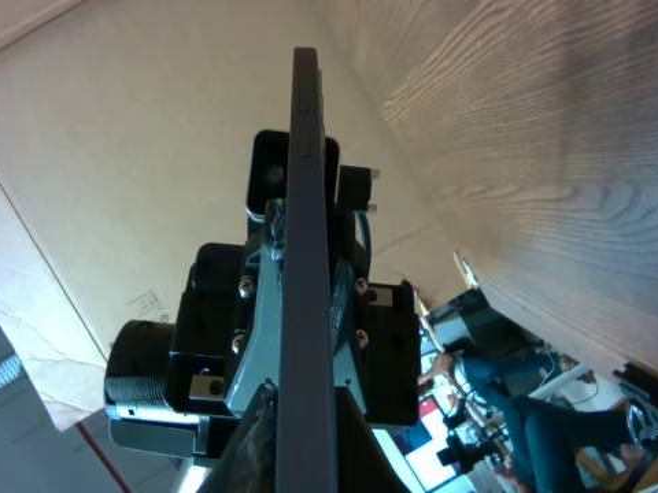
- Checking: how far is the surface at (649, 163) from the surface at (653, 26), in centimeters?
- 8.6 centimeters
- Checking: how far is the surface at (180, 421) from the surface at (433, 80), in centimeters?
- 43.2 centimeters
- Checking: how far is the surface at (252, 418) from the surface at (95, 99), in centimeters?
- 87.7 centimeters
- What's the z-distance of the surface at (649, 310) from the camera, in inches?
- 14.3 inches
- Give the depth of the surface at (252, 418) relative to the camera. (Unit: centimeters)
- 7.5 centimeters
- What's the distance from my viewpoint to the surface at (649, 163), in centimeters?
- 27.4 centimeters
